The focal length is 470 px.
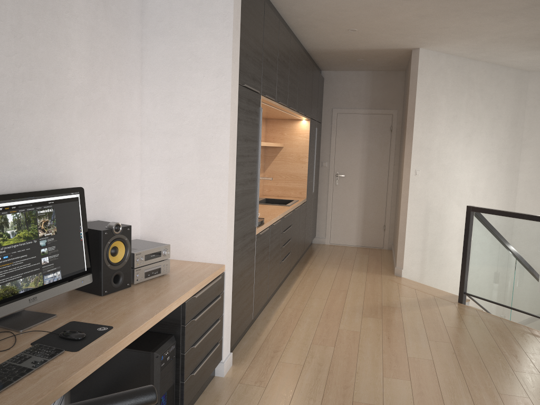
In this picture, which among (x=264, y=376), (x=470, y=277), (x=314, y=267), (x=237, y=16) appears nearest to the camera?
(x=237, y=16)

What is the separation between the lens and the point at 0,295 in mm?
1766

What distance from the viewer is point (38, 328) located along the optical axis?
186 cm

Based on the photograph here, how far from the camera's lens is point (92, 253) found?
2.28 m

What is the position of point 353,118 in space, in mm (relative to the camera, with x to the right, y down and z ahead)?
(1280, -1280, 7162)

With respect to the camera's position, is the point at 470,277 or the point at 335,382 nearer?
the point at 335,382

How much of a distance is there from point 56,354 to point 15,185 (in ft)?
2.57

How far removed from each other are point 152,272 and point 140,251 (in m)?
0.16

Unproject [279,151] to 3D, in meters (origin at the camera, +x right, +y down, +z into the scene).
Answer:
(0.12, -0.68, 6.23)

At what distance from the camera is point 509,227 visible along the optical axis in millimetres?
4330

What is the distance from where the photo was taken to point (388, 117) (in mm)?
7046

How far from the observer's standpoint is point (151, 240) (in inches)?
121

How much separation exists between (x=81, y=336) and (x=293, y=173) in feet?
15.3

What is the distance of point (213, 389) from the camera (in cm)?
289

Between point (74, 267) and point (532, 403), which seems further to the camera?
point (532, 403)

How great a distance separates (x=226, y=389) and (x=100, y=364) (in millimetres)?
1416

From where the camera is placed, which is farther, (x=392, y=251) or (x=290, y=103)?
(x=392, y=251)

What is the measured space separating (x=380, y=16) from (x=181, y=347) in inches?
130

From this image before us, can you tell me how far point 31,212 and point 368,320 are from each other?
3.10 meters

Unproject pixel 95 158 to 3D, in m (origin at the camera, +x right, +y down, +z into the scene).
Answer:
(-0.95, -0.24, 2.55)

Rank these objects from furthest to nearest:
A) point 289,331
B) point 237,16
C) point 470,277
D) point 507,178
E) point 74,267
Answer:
point 507,178 > point 470,277 > point 289,331 > point 237,16 > point 74,267

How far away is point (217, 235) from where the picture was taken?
2975mm

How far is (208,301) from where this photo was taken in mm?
2722
